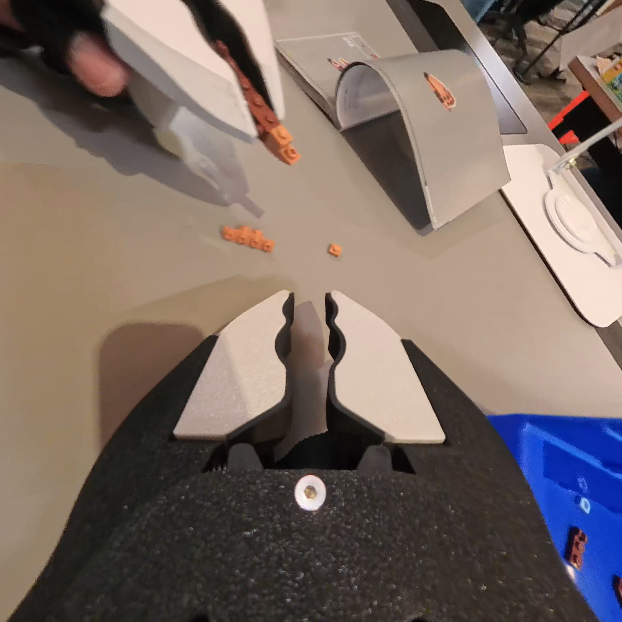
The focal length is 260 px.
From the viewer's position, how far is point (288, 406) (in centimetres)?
7.3

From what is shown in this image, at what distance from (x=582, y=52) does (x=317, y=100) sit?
4.293m

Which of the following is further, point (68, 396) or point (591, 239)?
point (591, 239)

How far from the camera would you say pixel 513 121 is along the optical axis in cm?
35.3

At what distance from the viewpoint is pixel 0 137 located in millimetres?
142

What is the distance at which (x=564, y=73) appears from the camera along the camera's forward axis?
3.162 meters

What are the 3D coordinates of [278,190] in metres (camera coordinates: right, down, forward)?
(-0.024, -0.088, 0.191)

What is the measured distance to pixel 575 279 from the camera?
271mm

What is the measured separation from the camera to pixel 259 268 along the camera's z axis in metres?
0.167

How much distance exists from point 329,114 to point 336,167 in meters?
0.054

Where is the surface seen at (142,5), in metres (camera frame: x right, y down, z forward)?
(-0.056, -0.102, 0.087)

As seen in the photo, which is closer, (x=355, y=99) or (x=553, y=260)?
(x=355, y=99)

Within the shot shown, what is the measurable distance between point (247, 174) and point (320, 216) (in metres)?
0.060

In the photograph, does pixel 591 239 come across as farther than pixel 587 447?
Yes

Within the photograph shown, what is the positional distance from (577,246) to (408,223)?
8.45 inches

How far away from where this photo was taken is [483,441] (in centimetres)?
6.4

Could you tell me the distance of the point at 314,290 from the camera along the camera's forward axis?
0.572 feet
